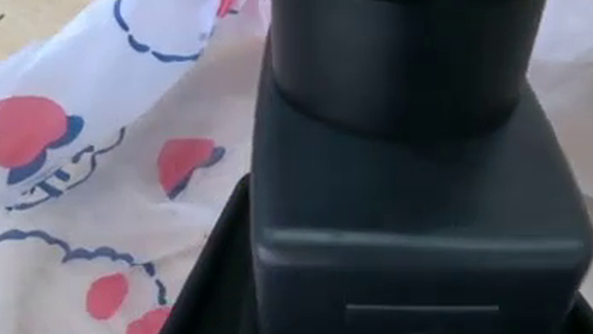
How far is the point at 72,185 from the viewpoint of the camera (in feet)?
0.650

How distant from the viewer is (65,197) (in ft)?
0.651

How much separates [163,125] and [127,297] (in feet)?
0.204

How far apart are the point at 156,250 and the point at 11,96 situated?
0.069 m

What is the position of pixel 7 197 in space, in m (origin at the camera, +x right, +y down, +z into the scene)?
(-0.094, 0.010, 0.186)

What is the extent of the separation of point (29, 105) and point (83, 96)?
1.6 centimetres

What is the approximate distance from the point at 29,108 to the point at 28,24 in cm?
17.3

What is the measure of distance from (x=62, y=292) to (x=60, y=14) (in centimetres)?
19.6

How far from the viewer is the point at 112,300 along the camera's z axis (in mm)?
193

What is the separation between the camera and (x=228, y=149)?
0.216 meters

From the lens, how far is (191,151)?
21.5 centimetres

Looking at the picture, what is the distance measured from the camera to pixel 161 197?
21.2cm

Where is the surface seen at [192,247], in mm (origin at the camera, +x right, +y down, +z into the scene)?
(-37, 29, 200)

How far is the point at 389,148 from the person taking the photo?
2.75 inches

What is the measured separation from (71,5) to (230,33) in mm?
175

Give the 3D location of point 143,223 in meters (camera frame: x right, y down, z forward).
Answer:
(-0.056, 0.021, 0.206)

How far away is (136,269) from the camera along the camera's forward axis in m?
0.199

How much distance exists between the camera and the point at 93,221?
202 mm
